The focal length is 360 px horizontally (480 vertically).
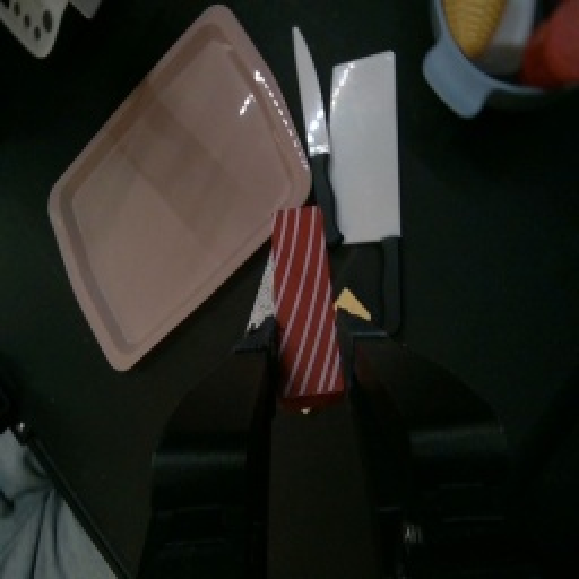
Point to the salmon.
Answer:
(301, 306)

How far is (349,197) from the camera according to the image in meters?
0.253

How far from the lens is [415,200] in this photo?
246 millimetres

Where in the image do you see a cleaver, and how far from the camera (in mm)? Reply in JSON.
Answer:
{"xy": [356, 143], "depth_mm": 252}

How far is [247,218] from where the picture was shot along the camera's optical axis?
275 mm

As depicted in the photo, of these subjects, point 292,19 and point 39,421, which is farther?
point 39,421

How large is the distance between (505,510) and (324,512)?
8.22 inches

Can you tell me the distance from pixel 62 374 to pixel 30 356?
0.139ft

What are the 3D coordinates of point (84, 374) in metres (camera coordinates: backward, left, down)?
(-0.322, 0.187, 0.057)

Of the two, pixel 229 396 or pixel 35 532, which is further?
pixel 35 532

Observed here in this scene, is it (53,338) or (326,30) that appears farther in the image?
(53,338)

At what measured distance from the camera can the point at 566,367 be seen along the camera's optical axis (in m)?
0.232

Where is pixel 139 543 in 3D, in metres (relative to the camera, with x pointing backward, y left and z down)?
(-0.299, 0.127, 0.161)

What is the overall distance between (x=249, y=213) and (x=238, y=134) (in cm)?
5.0

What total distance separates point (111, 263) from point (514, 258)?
31.7 cm

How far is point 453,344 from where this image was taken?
0.781 feet

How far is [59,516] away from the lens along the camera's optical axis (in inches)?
12.93

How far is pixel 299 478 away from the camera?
10.36 inches

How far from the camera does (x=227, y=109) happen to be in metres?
0.286
